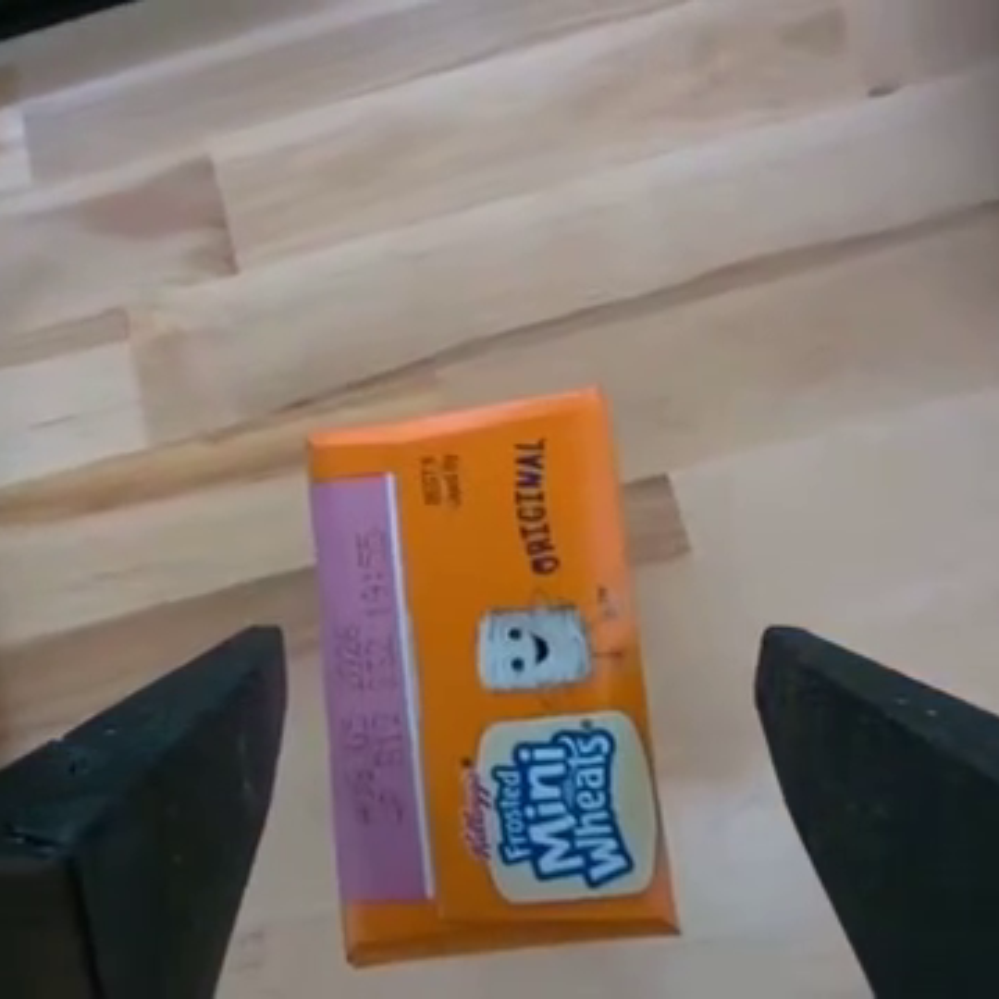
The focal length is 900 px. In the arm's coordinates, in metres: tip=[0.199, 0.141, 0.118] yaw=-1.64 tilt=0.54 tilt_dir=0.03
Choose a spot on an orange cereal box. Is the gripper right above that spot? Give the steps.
Orange cereal box: pixel (492, 692)
Where the gripper would land: (525, 665)
Offset right in the picture ≈ -0.005 m
Offset up in the picture ≈ -0.003 m
Picture right, in the arm's axes = (cos(yaw), sin(yaw)) = (cos(-1.64), sin(-1.64)) = (-0.069, -0.998)
Picture up, in the arm's axes = (-sin(yaw), cos(yaw)) = (0.998, -0.069)
Move = offset right * picture right + offset up * picture up = -0.005 * (-0.069, -0.998) + (-0.003) * (0.998, -0.069) = (-0.003, 0.005) m
Goal = tip + move = (0.199, 0.141) + (-0.003, 0.005) = (0.196, 0.146) m
Distance to move = sqrt((-0.003)^2 + 0.005^2) = 0.006 m
Lined up (within 0.02 m)? 0.006 < 0.02, so yes
